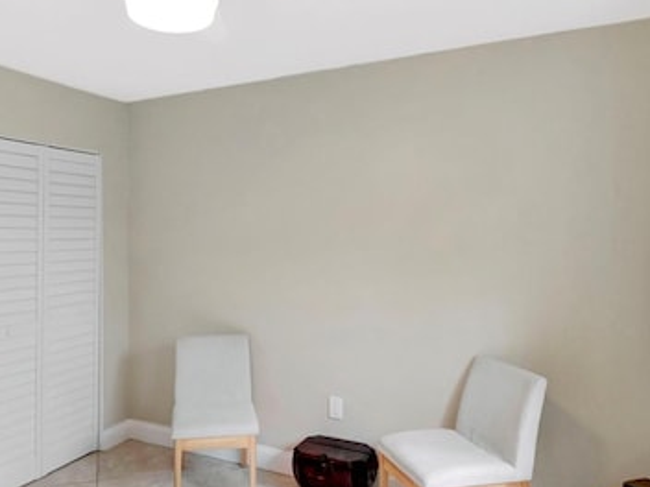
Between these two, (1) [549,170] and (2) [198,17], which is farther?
(1) [549,170]

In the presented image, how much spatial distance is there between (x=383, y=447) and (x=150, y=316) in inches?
71.5

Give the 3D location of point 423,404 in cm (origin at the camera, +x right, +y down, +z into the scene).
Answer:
(49, 83, 278)

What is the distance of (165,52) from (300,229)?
1.19m

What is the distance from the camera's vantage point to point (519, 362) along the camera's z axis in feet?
8.55

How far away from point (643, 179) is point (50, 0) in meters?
2.53

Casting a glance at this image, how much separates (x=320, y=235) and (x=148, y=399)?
66.2 inches

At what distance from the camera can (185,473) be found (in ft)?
10.0

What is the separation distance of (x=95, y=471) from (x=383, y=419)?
172 centimetres

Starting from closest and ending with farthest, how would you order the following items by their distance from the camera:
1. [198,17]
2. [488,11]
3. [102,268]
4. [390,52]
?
[198,17]
[488,11]
[390,52]
[102,268]

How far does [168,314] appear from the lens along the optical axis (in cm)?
341

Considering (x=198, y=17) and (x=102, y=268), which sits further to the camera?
(x=102, y=268)

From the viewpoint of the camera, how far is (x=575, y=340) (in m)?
2.52

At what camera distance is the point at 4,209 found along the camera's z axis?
2.67 m

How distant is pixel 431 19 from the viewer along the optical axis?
2298mm

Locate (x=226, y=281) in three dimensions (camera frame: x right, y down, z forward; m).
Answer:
(-0.63, 0.24, 3.25)

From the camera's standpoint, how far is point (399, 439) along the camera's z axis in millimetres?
2441

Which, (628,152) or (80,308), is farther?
(80,308)

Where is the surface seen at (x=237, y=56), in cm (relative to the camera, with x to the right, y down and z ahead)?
(-46, -95, 266)

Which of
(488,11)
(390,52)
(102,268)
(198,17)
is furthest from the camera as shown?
(102,268)

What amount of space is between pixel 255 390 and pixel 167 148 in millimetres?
1653

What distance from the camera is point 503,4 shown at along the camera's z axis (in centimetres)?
218

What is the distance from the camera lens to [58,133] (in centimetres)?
299
